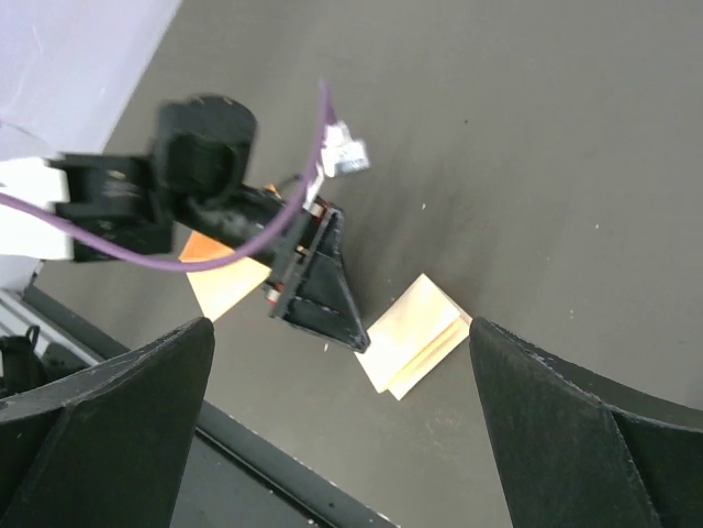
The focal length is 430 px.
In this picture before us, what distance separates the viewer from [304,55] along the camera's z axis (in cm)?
60.7

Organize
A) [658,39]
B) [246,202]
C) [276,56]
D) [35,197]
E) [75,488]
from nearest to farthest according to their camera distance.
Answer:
[75,488], [35,197], [246,202], [658,39], [276,56]

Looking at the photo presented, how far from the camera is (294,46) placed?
2.037ft

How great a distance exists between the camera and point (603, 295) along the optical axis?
381 millimetres

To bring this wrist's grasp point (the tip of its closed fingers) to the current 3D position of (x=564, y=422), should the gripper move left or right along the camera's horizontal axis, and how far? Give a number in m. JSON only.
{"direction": "right", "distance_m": 0.046}

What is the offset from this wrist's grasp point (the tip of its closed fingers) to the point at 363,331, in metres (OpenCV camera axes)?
(0.013, 0.033, 0.209)

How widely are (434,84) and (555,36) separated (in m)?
0.14

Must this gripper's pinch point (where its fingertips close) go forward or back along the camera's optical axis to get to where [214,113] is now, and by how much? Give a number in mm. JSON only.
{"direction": "forward", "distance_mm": 166}

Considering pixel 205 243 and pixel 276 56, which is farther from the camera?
pixel 276 56

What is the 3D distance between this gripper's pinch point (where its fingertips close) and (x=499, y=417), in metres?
0.06

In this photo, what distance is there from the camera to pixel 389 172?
19.71 inches

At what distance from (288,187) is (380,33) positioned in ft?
0.79

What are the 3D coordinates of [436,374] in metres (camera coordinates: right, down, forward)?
(0.083, 0.103, 0.416)

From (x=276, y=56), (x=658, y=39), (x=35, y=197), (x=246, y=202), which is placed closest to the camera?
(x=35, y=197)

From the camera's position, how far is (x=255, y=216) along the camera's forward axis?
14.24 inches

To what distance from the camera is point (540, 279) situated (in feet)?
1.32

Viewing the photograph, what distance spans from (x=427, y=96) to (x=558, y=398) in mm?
482

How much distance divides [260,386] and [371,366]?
13.9 cm

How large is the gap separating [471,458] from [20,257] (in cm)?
80.0

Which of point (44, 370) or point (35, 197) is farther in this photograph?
point (44, 370)

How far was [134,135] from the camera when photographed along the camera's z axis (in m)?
0.71

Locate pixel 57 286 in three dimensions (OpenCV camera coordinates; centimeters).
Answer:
(-46.8, 3.0, 67.9)

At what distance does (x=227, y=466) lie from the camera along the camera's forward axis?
471mm

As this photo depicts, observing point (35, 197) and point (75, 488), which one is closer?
point (75, 488)

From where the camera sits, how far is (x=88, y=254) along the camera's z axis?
0.33m

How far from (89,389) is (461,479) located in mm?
375

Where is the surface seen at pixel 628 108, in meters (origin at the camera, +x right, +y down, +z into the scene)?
(0.272, -0.156, 0.416)
